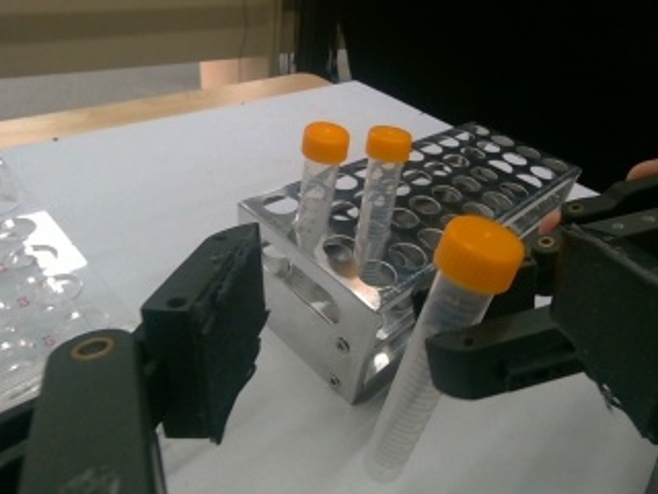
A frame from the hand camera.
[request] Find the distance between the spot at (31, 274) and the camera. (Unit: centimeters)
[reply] Approximately 19.3 cm.
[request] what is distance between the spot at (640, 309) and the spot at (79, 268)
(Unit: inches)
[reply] Looks like 8.0 in.
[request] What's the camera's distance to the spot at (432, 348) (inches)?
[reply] The depth is 4.7 in.
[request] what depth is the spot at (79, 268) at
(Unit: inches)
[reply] Roughly 7.8 in from the viewpoint.
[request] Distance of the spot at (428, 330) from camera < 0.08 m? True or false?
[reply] false
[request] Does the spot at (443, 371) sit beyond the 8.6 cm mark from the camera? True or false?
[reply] true
